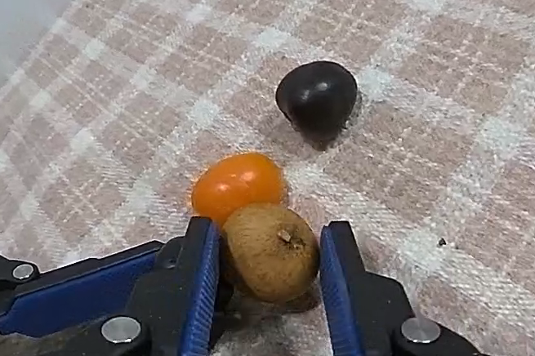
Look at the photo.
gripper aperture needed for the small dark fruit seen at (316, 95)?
For the small dark fruit seen at (316, 95), the width is 24 mm.
